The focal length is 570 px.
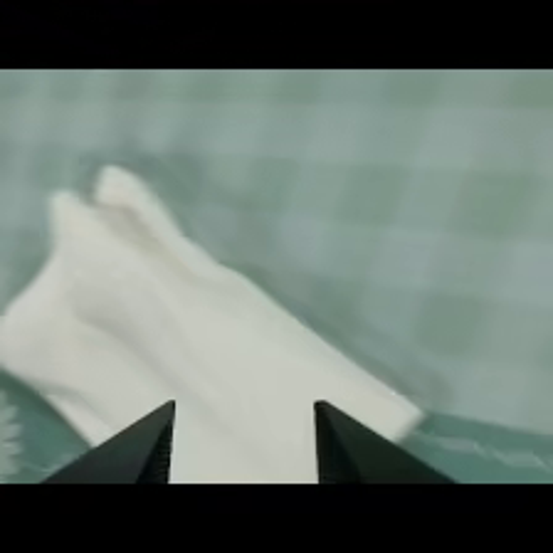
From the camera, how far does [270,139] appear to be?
1.366 feet

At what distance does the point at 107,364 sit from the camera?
0.486 metres

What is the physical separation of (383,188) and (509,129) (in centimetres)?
8.0

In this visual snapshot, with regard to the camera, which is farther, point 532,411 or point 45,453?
point 45,453

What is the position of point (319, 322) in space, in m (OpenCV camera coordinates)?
(0.057, 0.011, 0.402)

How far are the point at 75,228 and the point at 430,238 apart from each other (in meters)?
0.291

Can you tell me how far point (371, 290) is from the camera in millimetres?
383

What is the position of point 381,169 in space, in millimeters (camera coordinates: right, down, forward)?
(94, -92, 376)

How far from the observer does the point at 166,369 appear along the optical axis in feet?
1.493

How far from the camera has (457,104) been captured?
353 millimetres

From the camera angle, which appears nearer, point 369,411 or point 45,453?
point 369,411

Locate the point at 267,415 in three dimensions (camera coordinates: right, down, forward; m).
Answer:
(0.020, 0.080, 0.418)

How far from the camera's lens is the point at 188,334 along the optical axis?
17.42 inches

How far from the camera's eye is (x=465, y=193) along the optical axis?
13.84 inches

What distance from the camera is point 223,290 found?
1.426ft

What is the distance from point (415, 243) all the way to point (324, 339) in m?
0.091

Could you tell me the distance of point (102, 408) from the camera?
1.609 ft

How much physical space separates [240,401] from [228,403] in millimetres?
11

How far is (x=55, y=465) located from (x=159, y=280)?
0.216 meters

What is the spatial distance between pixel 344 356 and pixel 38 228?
318 millimetres
